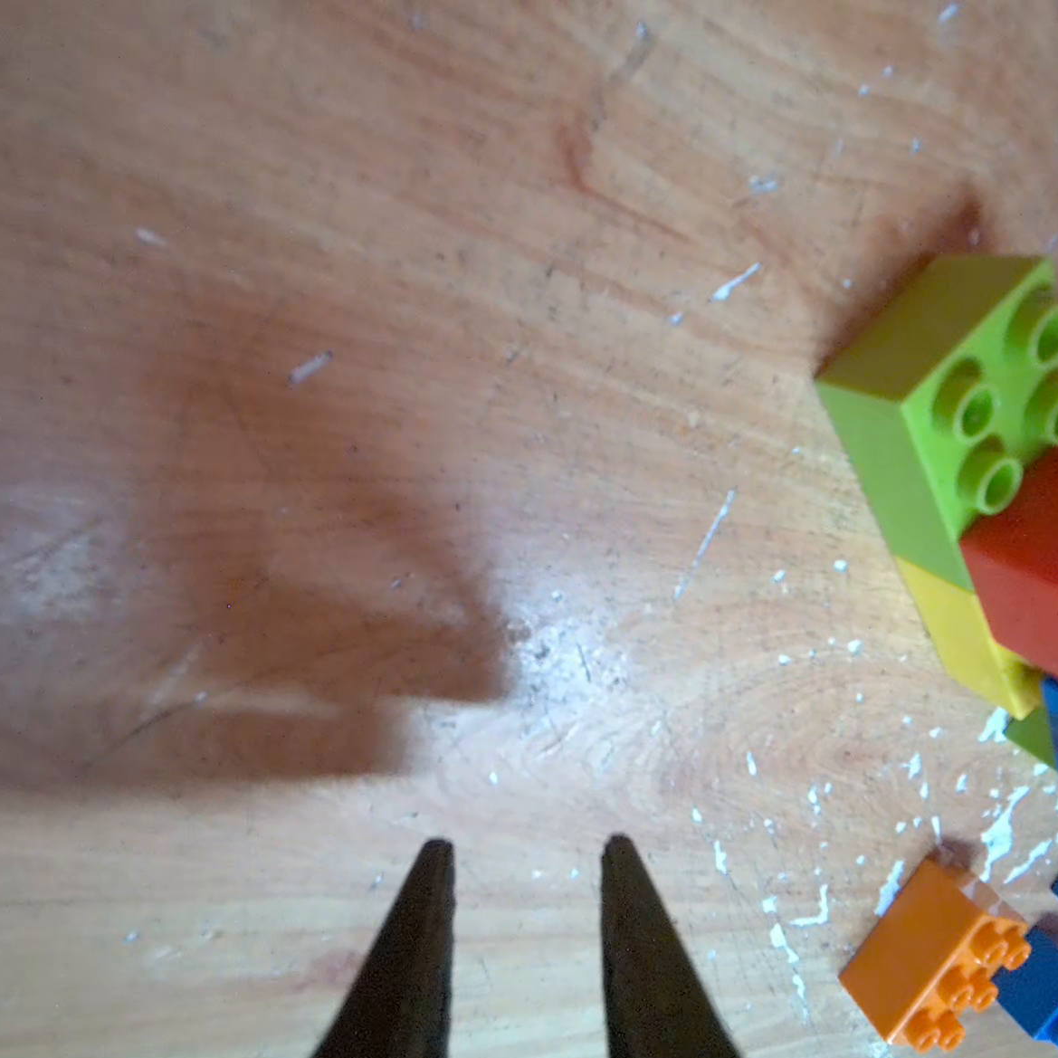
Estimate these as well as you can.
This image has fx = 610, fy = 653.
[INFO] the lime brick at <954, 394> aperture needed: 0.04m.
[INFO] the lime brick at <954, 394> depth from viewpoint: 0.10m.
